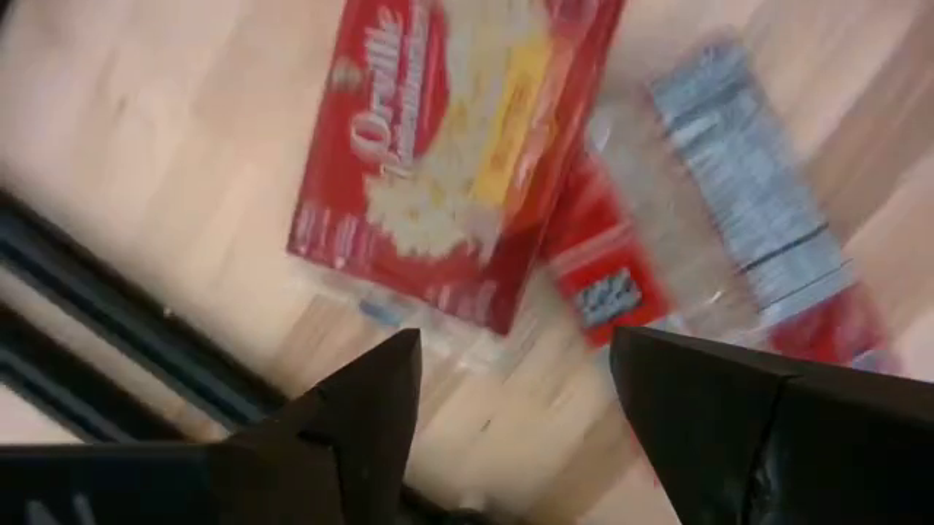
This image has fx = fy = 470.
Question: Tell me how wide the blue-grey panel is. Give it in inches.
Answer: 1.5in

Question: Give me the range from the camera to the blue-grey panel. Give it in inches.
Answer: 7.6in

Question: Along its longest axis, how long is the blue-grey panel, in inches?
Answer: 4.3in

